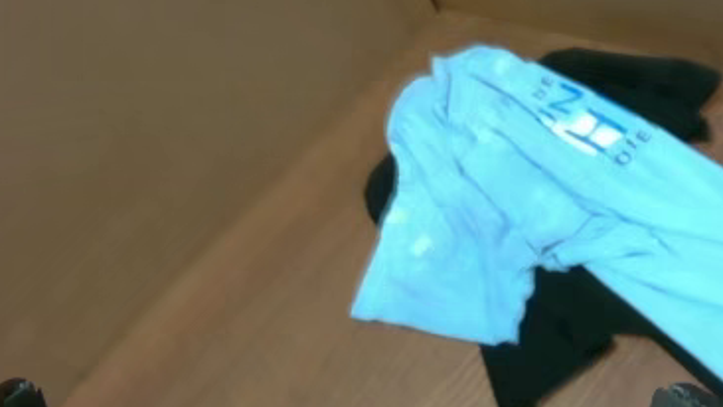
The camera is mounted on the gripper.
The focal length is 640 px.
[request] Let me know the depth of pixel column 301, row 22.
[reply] 78.3 cm
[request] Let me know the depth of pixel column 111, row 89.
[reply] 66.6 cm
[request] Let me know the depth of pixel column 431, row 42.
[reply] 86.3 cm
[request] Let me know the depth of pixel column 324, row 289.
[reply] 68.3 cm
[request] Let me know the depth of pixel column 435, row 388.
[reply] 55.8 cm
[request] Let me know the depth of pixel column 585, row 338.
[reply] 51.1 cm
